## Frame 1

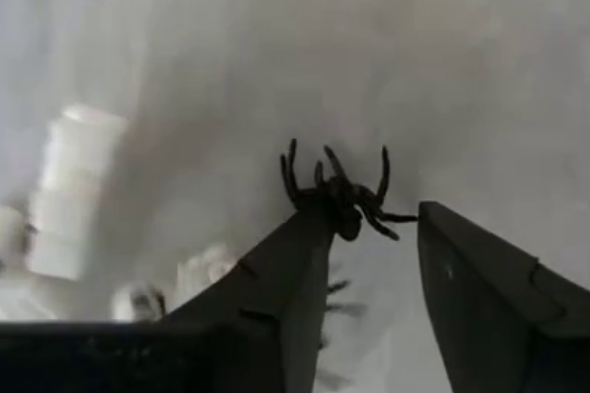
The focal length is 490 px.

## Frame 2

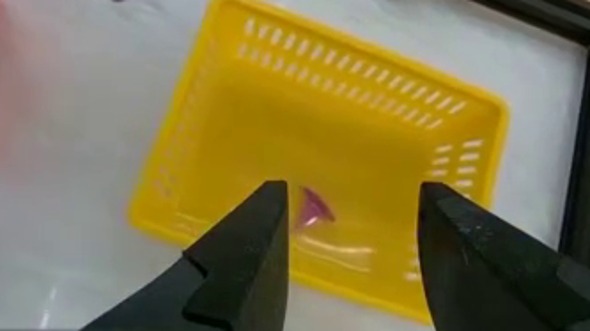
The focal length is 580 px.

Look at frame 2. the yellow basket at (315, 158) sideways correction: 1.0 centimetres to the left
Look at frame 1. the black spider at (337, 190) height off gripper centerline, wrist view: 1.6 centimetres up
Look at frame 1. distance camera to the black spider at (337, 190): 8.8 centimetres
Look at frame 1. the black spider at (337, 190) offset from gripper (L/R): 0.8 centimetres to the left
